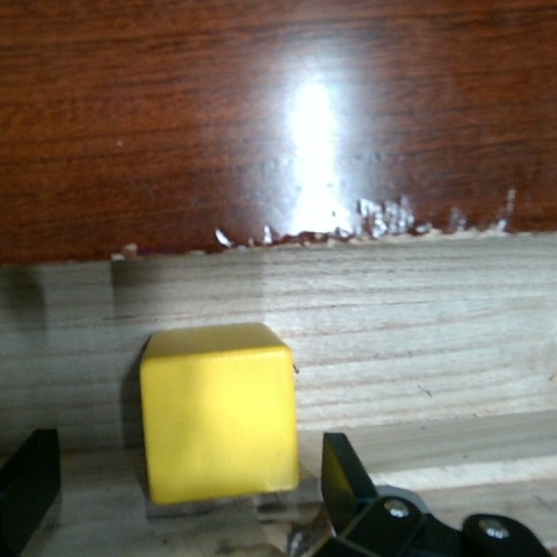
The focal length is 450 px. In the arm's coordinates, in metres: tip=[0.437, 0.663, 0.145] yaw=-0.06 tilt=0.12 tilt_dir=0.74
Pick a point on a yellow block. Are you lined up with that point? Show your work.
Yellow block: at (218, 409)
Where the gripper would land: (195, 443)
Offset right in the picture ≈ 0.008 m
Offset up in the picture ≈ 0.018 m
Picture right, in the arm's axes = (cos(yaw), sin(yaw)) = (cos(-0.06), sin(-0.06)) = (0.998, -0.060)
Picture up, in the arm's axes = (-sin(yaw), cos(yaw)) = (0.060, 0.998)
Move = offset right * picture right + offset up * picture up = 0.008 * (0.998, -0.060) + 0.018 * (0.060, 0.998) = (0.009, 0.017) m
Target = tip + move = (0.437, 0.663) + (0.009, 0.017) = (0.446, 0.680) m
Length of the move = sqrt(0.009^2 + 0.017^2) = 0.019 m
Lined up (within 0.02 m)? 0.019 < 0.02, so yes
